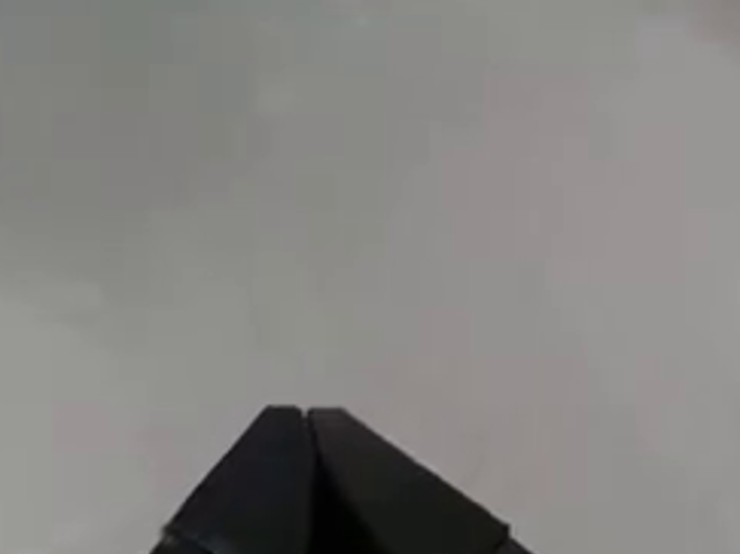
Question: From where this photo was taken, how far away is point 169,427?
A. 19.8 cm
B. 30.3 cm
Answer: A

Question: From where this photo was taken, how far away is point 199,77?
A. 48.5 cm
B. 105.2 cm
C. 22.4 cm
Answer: C

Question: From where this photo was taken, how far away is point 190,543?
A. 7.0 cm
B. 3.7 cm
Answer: A

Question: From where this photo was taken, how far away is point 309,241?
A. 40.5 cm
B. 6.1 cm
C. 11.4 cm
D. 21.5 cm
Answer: D

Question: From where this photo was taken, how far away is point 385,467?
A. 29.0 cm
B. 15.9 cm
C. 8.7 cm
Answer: C

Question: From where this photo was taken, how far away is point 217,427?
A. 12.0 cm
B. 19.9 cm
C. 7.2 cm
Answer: B

